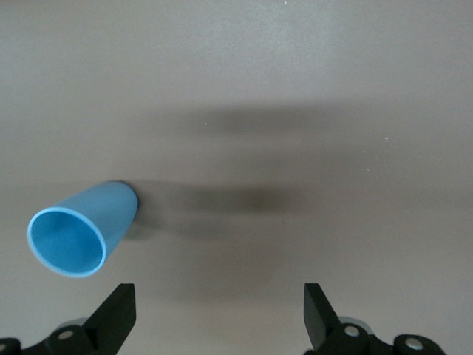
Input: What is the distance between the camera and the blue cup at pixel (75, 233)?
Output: Maybe 0.334 meters.
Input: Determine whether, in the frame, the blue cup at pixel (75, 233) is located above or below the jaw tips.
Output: The blue cup at pixel (75, 233) appears above the jaw tips in the frame.
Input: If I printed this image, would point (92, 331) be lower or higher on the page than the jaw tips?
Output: In the image, point (92, 331) appears lower than the jaw tips.
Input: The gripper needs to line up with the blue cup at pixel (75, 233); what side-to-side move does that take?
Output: From here, 0.182 meters left.
